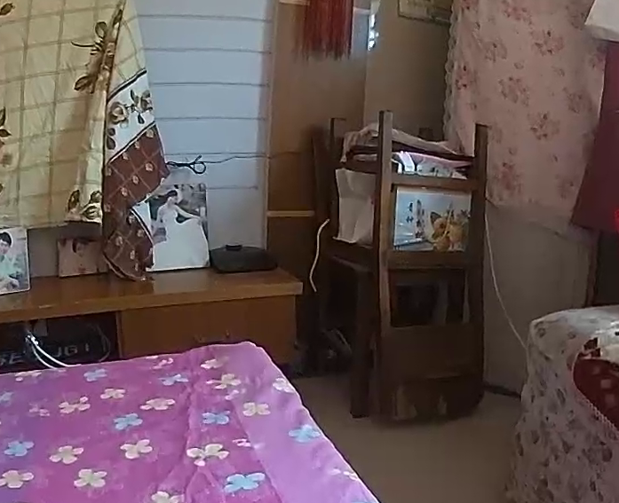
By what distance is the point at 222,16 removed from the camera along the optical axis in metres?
1.756

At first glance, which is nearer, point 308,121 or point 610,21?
point 610,21

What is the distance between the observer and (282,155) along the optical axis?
1907mm

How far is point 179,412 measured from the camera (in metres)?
0.653

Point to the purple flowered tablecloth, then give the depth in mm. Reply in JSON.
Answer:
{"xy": [151, 475], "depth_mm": 505}

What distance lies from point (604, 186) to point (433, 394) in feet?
2.708

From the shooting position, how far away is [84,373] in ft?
2.570

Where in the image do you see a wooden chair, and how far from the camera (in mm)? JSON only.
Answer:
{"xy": [408, 271], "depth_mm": 1601}

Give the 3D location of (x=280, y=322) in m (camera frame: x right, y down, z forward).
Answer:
(-0.089, 0.213, 1.642)

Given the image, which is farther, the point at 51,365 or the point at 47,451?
the point at 51,365

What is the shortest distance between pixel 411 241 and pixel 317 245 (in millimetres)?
401

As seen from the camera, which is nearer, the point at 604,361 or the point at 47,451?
the point at 47,451

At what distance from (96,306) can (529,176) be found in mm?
1394

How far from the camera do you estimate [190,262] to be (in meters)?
1.791

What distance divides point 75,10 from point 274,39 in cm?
69.3

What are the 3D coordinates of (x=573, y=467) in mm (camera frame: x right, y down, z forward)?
(484, 379, 857)

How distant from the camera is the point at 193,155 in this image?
1804 mm

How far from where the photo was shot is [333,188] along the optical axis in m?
1.841

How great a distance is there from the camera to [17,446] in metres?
0.549
